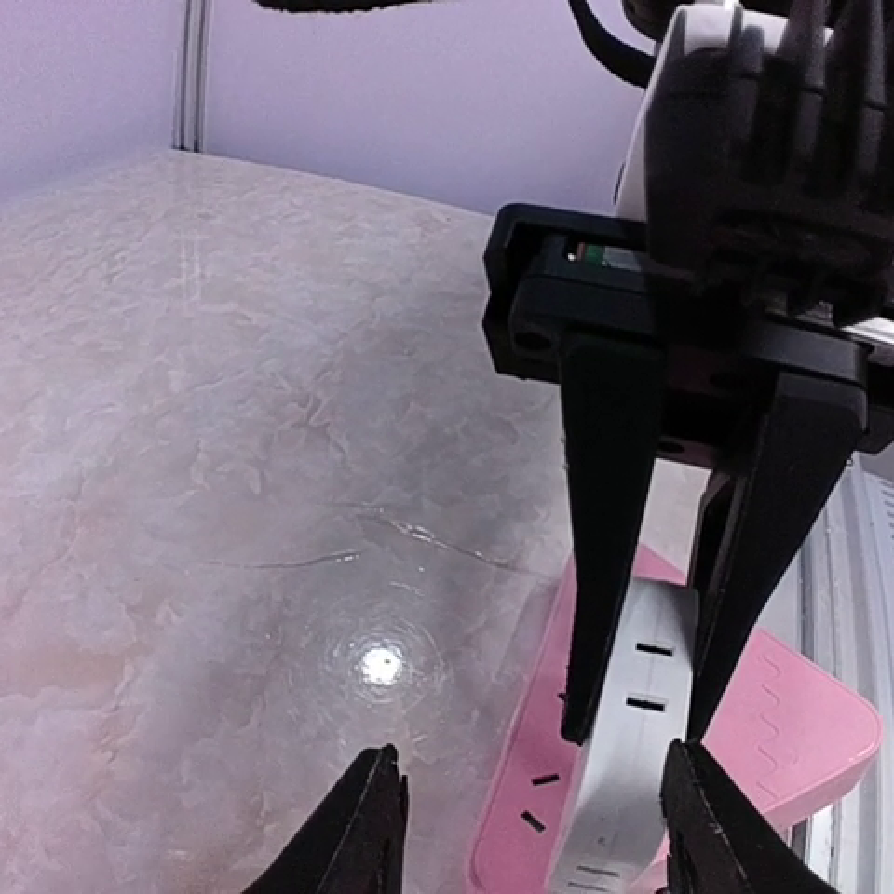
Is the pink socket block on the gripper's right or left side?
Right
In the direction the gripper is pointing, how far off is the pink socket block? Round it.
0.05 m
